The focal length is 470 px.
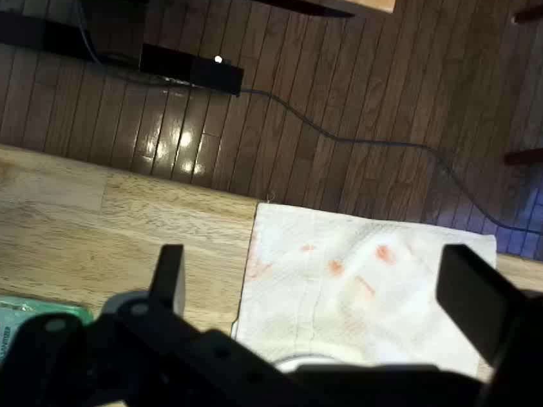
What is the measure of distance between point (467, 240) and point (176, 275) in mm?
444

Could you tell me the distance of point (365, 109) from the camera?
4.923ft

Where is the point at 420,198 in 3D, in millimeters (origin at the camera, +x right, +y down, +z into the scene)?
(480, -17, 1592)

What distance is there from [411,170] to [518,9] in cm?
62.6

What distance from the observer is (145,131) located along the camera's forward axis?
51.46 inches

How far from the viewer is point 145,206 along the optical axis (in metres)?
0.419

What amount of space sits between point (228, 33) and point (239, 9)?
2.87 inches

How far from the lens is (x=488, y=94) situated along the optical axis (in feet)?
5.318

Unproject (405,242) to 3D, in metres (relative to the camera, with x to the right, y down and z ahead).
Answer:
(0.135, 0.040, 0.497)

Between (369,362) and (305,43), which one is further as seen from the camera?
(305,43)

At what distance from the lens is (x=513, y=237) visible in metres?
1.704

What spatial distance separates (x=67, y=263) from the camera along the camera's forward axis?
1.322 ft

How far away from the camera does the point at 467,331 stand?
0.148 meters

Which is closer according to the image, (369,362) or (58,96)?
(369,362)

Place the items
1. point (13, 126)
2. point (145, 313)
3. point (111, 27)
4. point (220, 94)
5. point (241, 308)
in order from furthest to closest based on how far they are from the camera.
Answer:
point (220, 94) → point (13, 126) → point (111, 27) → point (241, 308) → point (145, 313)

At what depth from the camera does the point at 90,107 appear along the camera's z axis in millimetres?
1255

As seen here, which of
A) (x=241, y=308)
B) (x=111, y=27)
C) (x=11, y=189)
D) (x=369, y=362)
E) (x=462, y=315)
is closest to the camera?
(x=462, y=315)

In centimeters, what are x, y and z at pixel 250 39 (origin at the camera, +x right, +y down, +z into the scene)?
(-6.4, -47.4, 137.0)

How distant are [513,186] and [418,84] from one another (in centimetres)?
49.5

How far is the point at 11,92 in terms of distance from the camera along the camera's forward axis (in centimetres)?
118.8

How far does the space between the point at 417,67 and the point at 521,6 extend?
1.367 feet

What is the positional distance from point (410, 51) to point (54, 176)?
136.2 cm

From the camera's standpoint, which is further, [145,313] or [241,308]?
[241,308]
